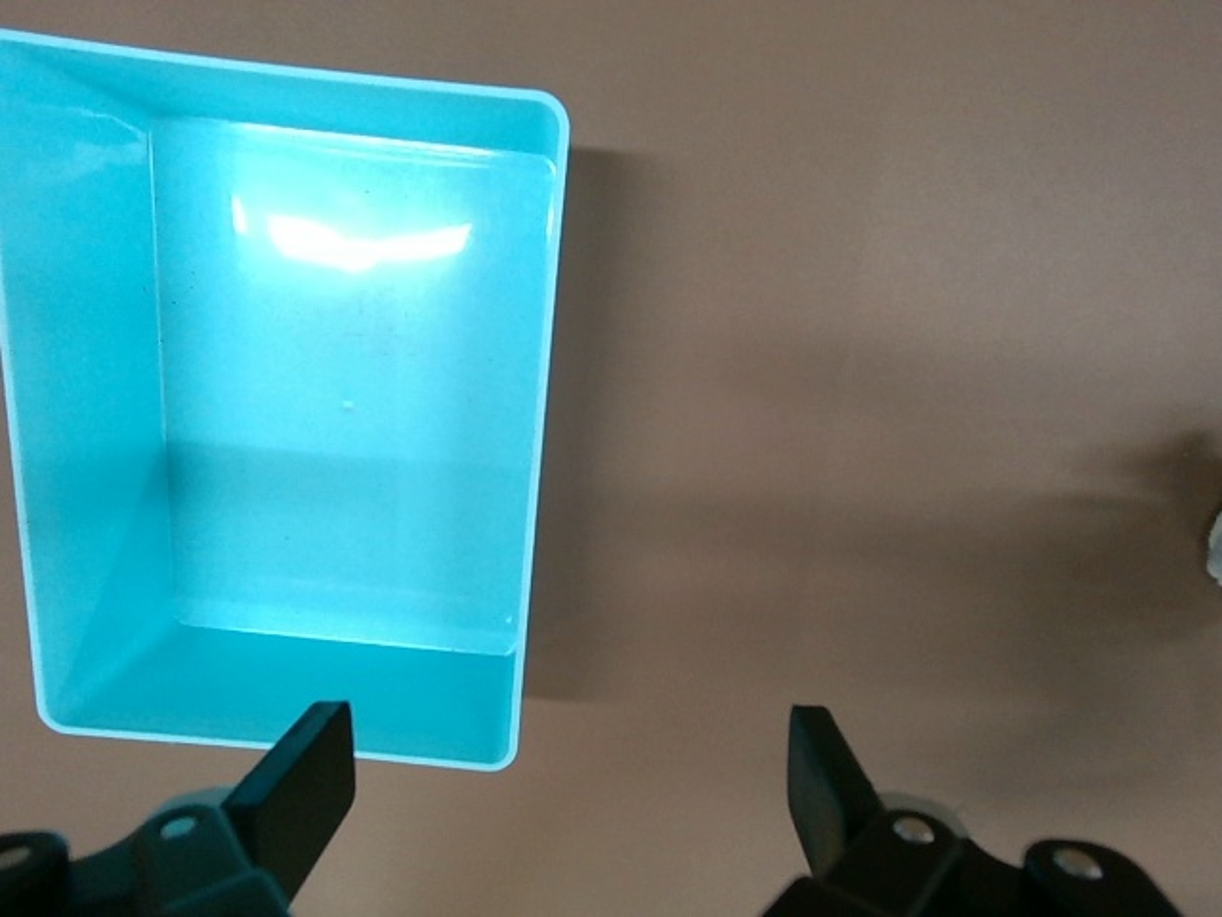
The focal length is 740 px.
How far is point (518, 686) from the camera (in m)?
0.370
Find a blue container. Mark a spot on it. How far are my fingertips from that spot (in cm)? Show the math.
Where the fingertips would meet: at (570, 746), depth ≈ 16.4 cm
Blue container: at (346, 480), depth ≈ 44.4 cm
Forward = object depth - fingertip depth = 44.4 - 16.4 = 28.0 cm
Right of the fingertips ≈ -15.2 cm
Down from the fingertips ≈ -5.4 cm
Straight-line distance = √(forward² + right² + down²) = √(28.0² + (-15.2)² + (-5.4)²) = 32.3 cm
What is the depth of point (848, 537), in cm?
45.6
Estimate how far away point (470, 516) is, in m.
0.450
